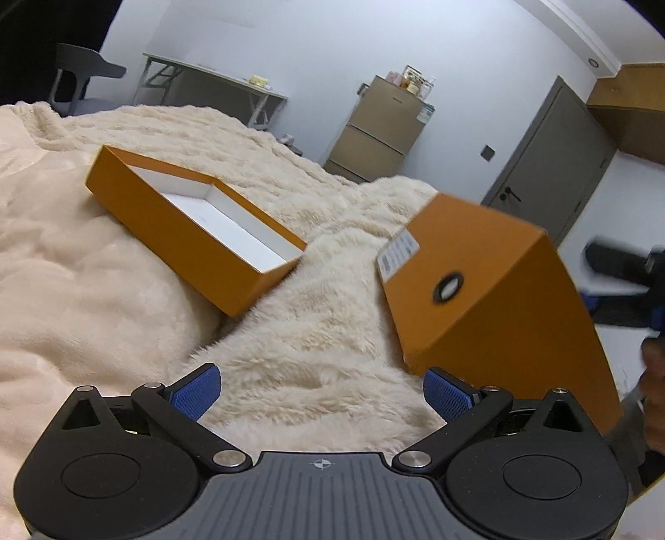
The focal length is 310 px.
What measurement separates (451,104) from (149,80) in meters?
2.17

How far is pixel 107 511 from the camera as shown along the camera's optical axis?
1.49 inches

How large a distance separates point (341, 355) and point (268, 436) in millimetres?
88

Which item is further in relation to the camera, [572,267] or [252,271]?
[572,267]

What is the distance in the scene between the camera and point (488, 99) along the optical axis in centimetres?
167.9

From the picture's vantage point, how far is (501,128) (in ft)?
5.79

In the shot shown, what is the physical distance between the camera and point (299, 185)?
94.8cm

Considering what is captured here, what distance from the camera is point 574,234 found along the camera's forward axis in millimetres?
1913

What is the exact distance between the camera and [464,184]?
2.02 meters

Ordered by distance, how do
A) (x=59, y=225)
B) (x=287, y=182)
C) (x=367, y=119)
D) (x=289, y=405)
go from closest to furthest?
(x=289, y=405) → (x=59, y=225) → (x=287, y=182) → (x=367, y=119)

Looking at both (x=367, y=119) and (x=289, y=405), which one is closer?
(x=289, y=405)

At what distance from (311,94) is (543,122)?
5.823ft

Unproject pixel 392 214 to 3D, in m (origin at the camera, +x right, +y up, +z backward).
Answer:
(0.157, 0.181, -0.649)

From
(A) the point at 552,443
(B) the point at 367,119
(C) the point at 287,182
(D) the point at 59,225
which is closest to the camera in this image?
(A) the point at 552,443

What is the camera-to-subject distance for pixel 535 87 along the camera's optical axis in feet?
5.03

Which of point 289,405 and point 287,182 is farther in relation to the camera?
point 287,182

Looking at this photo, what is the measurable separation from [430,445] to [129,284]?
0.25m

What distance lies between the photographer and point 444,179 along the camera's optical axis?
2031 mm

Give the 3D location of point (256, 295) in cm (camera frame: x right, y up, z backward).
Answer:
(-6.0, 0.2, -29.2)

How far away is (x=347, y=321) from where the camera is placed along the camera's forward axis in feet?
0.85

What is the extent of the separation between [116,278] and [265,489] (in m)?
0.24

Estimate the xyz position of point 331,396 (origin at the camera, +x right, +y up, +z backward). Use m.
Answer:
(0.006, -0.055, -0.171)

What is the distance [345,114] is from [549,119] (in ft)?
5.29
